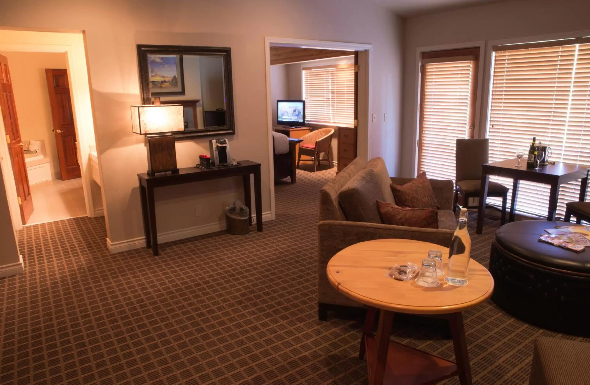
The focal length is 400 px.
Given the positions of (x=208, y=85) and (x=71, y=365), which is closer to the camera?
(x=71, y=365)

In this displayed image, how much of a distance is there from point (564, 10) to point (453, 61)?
1333 millimetres

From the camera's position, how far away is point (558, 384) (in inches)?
57.5

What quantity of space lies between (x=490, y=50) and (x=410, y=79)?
128 centimetres

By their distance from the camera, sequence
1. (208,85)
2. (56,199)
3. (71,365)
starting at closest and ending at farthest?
(71,365), (208,85), (56,199)

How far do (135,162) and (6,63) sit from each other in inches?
127

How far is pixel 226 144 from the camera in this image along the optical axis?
4.29 meters

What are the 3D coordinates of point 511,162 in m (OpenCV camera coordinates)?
(2.30, -0.32, 4.29)

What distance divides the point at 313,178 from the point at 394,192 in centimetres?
394

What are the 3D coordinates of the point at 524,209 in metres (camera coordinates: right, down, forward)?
(2.72, 0.21, 4.78)

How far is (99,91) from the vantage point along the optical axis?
3.72m

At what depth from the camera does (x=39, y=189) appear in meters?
6.91

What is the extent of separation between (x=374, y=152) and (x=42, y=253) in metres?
4.34

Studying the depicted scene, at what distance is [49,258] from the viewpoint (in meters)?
3.98

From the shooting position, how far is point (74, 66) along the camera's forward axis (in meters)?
4.98

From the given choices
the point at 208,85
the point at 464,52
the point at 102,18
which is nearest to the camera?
the point at 102,18

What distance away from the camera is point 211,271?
3.60 m

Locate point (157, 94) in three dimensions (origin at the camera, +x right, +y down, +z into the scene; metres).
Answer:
(-1.37, -0.98, 4.02)

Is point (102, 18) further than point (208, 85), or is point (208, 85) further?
point (208, 85)

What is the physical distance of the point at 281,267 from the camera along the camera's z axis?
361 centimetres

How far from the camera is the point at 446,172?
18.7ft

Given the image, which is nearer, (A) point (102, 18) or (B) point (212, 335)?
(B) point (212, 335)

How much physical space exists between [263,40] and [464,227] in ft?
11.4
